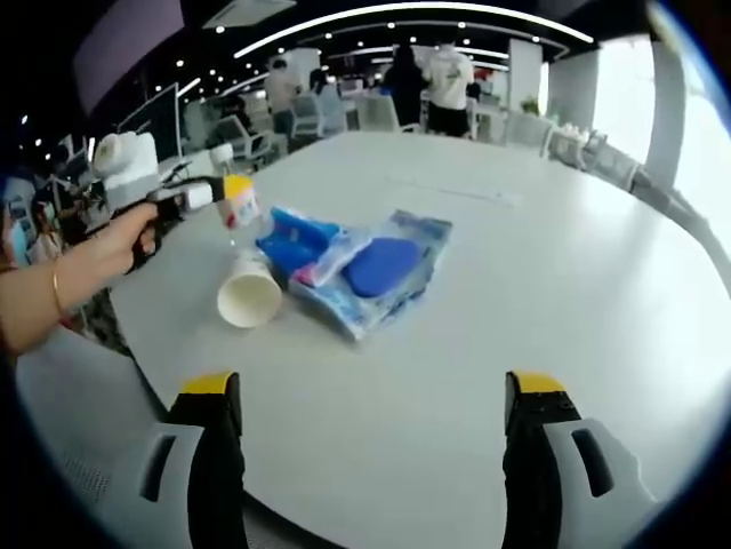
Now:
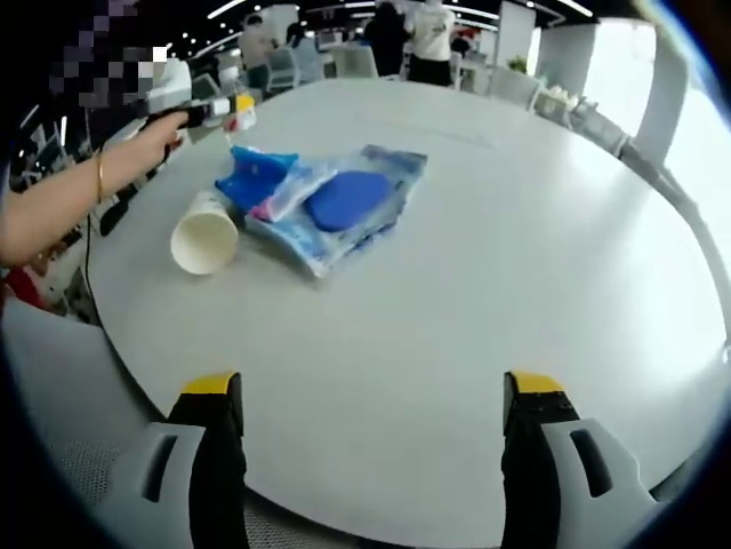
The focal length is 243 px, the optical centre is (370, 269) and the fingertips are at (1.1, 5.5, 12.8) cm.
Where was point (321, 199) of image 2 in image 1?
[358, 266]
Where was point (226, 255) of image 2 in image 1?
[269, 312]
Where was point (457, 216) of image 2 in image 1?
[480, 280]
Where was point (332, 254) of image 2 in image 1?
[370, 319]
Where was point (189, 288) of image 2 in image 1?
[230, 339]
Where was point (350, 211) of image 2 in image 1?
[384, 277]
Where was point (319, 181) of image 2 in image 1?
[356, 249]
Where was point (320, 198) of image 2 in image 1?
[357, 265]
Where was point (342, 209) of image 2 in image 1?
[377, 276]
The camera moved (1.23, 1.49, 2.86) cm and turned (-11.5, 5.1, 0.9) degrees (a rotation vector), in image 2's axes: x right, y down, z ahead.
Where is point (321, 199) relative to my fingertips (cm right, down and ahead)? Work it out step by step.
Same point in image 1: (358, 266)
Lens distortion: too large to triangulate
Depth by eye ≈ 25.1 cm
Right of the camera ≈ -5.3 cm
Down from the camera ≈ -7.5 cm
From the fingertips = (right, down, depth) − fingertips = (-5.3, -7.5, 25.1) − (1.1, 5.5, 12.8) = (-6.4, -13.0, 12.3) cm
Between the fingers? no
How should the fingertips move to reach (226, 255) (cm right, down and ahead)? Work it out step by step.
Same point in image 1: (269, 312)
Lens distortion: too large to triangulate
Depth by eye ≈ 21.2 cm
Right of the camera ≈ -14.4 cm
Down from the camera ≈ -1.4 cm
From the fingertips = (right, down, depth) − fingertips = (-14.4, -1.4, 21.2) − (1.1, 5.5, 12.8) = (-15.5, -6.9, 8.4) cm
Between the fingers? no
